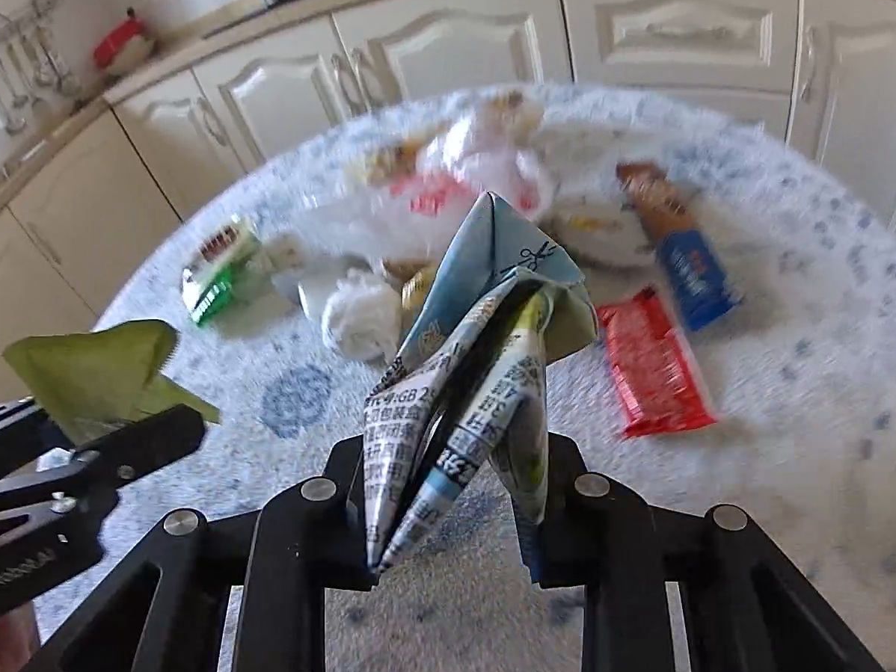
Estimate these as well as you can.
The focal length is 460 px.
Tell me if the white tissue near <361, 318> would slide into a 2 cm opening without touching the sides. Answer: No
How far away does the white tissue near <361, 318> sit from the point where this was shot? Answer: The white tissue near <361, 318> has a depth from the camera of 19.0 cm.
Range to the red foil bar wrapper? Answer: Along the camera's viewing axis, the red foil bar wrapper is 15.9 cm out.
